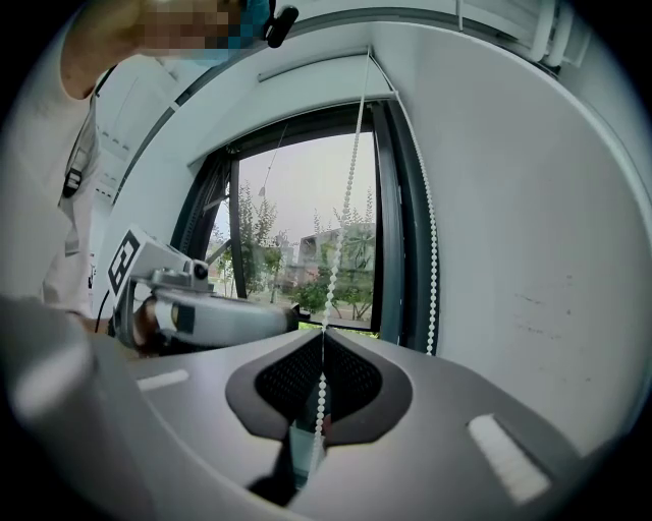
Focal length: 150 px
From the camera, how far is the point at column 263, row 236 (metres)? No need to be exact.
about 0.62 m
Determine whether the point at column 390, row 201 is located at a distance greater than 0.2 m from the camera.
yes
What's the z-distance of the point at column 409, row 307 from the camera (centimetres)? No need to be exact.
about 24 cm
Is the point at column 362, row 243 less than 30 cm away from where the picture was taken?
no
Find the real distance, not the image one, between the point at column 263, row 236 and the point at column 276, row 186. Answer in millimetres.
about 215 mm
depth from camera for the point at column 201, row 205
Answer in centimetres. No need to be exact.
about 49 cm
